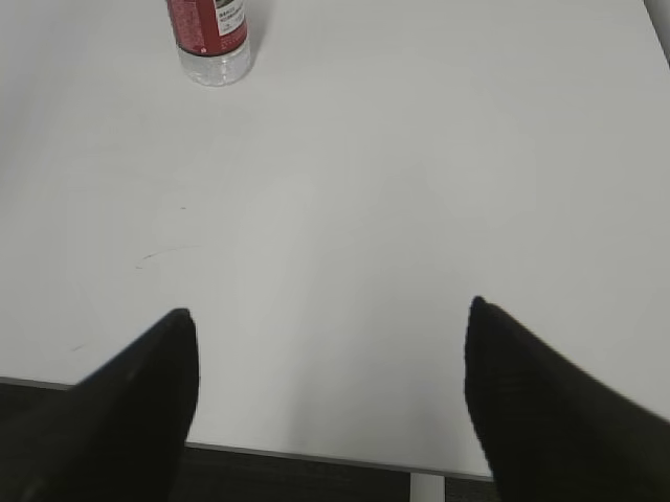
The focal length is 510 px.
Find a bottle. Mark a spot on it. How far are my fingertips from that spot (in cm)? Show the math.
Where the fingertips would meet: at (332, 339), depth ≈ 12.1 cm
Bottle: at (210, 28), depth ≈ 40.6 cm
Ahead = object depth − fingertip depth = 40.6 − 12.1 = 28.5 cm
Right of the fingertips ≈ -9.8 cm
Down from the fingertips ≈ -18.5 cm
Total distance = √(ahead² + right² + down²) = √(28.5² + (-9.8)² + (-18.5)²) = 35.4 cm
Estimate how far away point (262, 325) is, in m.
0.322
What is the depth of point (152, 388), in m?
0.092
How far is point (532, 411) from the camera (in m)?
0.087
